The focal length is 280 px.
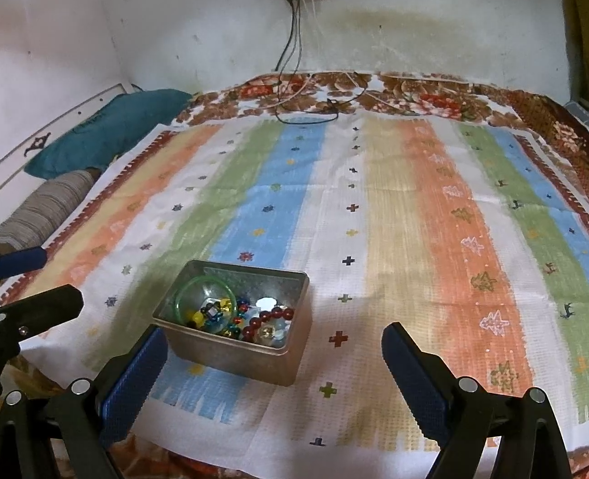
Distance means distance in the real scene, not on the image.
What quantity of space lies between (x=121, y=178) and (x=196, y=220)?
1.374 ft

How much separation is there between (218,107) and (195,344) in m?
0.96

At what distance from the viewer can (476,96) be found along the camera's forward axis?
0.76 m

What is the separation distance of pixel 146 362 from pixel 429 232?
39.7 centimetres

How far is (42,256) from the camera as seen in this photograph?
15.5cm

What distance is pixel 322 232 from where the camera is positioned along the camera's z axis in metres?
0.41

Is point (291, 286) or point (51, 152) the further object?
point (51, 152)

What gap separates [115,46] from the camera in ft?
3.11

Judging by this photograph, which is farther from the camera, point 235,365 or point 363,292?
point 363,292

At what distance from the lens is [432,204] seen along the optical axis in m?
0.43

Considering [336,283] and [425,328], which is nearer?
[425,328]

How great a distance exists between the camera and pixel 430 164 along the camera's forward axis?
0.53m

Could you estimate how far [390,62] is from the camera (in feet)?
2.87

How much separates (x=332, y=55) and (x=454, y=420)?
1.15 m

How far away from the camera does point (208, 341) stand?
225 mm

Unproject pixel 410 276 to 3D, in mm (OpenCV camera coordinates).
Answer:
(146, 45, 329)

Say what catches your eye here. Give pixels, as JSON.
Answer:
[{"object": "bangle", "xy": [183, 295]}, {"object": "red bracelet", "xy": [266, 315]}]

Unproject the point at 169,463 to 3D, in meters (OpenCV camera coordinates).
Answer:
(-0.110, 0.201, 0.171)
